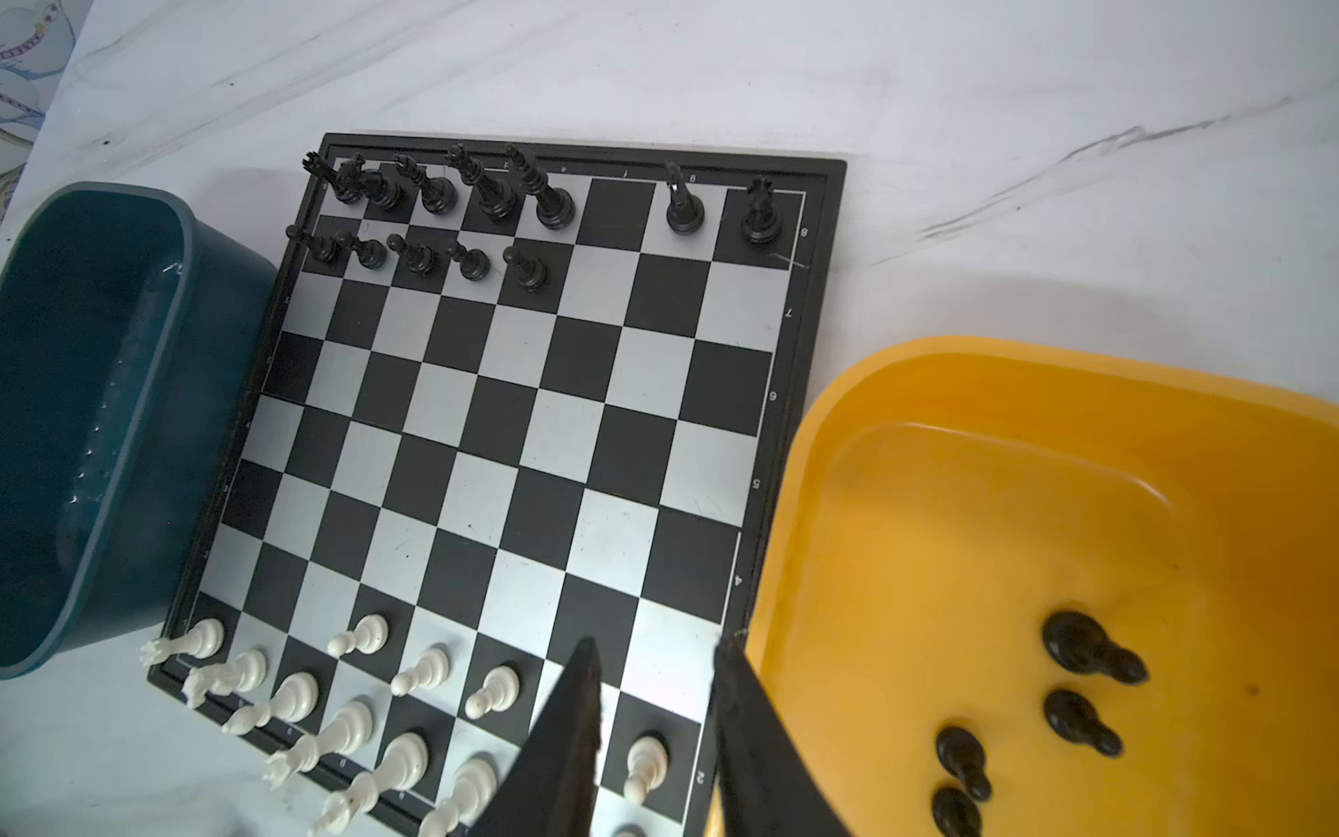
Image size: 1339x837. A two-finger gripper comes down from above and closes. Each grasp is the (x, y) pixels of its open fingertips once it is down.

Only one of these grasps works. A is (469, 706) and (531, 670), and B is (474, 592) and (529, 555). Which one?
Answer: A

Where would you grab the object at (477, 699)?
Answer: [[455, 725], [544, 655]]

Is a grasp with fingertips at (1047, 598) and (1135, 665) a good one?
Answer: Yes

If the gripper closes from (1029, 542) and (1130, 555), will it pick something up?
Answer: No

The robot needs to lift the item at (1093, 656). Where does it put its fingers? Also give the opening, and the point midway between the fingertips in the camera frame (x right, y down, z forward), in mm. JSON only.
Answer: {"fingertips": [[1073, 697], [1091, 594]], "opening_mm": 34, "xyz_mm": [153, 83, 166]}

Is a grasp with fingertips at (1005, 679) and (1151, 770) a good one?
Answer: Yes

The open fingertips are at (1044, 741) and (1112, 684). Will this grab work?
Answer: No

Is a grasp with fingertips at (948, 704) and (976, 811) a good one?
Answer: Yes

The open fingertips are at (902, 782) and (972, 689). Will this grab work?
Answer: No

